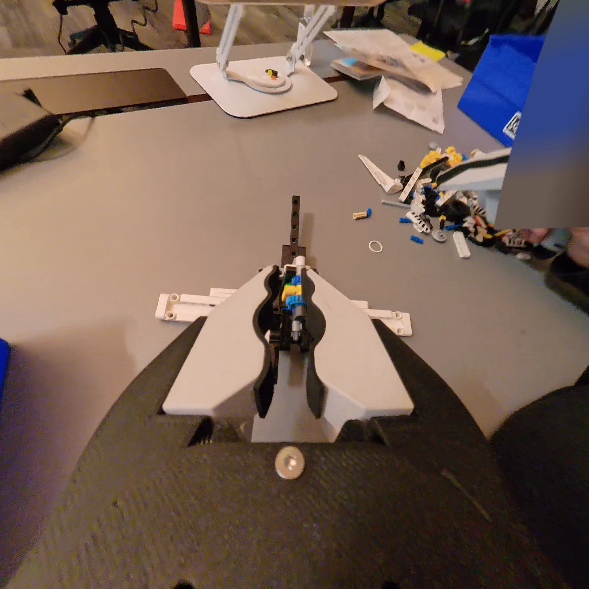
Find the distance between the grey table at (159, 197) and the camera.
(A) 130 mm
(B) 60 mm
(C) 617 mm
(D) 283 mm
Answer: (D)
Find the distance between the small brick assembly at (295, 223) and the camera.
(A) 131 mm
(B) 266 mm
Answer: (B)
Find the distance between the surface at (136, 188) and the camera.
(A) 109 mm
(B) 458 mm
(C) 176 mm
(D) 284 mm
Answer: (D)
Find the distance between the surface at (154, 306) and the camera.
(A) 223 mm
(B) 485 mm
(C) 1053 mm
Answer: (A)
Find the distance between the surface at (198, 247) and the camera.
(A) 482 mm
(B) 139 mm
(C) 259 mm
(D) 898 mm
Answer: (C)
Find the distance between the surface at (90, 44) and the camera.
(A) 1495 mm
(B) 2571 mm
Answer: (A)
